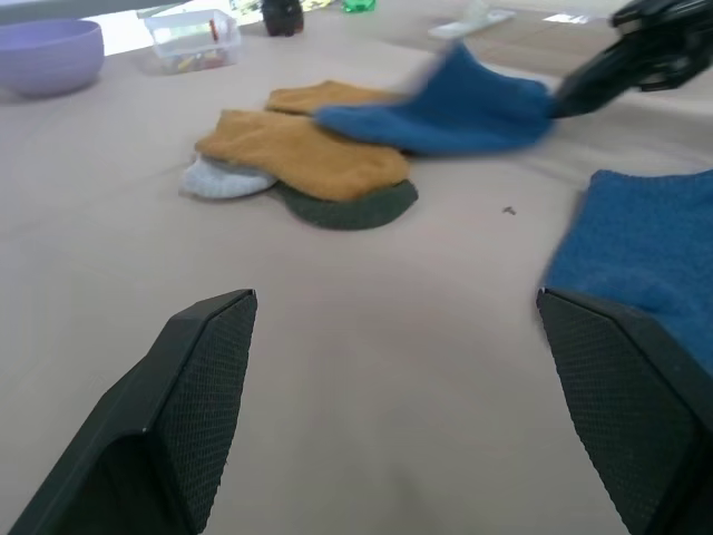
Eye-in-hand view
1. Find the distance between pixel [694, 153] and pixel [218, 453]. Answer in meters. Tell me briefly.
Straight-line distance, pixel [694, 153] to pixel [218, 453]: 0.348 m.
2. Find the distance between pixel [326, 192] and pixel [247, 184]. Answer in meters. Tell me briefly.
Straight-line distance, pixel [326, 192] to pixel [247, 184]: 0.055 m.
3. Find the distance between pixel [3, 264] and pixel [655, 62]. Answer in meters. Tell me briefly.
Straight-line distance, pixel [3, 264] to pixel [655, 62]: 0.416 m.
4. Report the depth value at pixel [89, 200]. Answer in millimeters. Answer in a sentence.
Relative to the camera, pixel [89, 200] sits at a depth of 283 mm.
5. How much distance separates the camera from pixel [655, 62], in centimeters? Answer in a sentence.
Seen from the camera, pixel [655, 62] lies at a depth of 28.5 cm.
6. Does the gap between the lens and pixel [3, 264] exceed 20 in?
no
